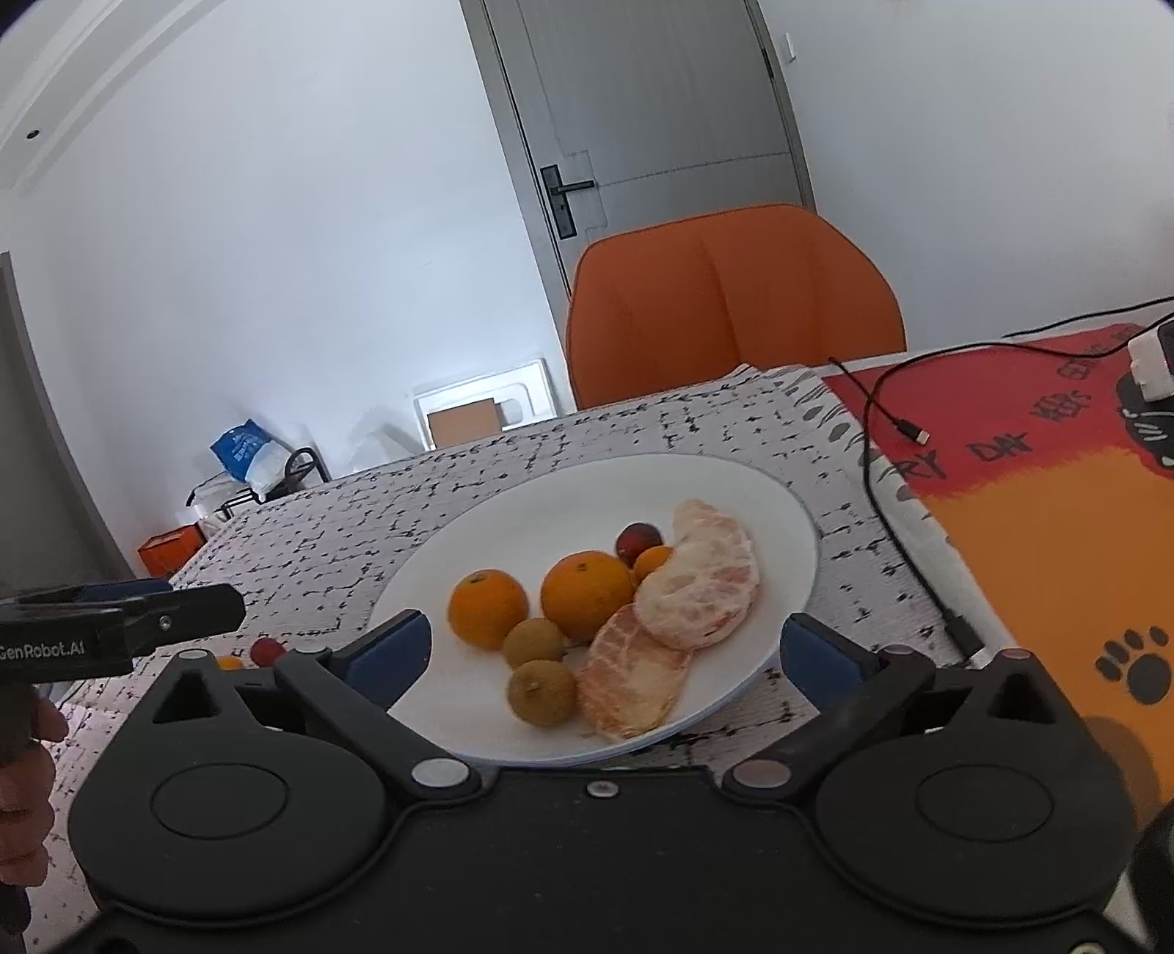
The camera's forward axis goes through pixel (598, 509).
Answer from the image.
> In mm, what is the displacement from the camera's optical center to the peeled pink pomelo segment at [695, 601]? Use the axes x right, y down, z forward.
(35, 45, 206)
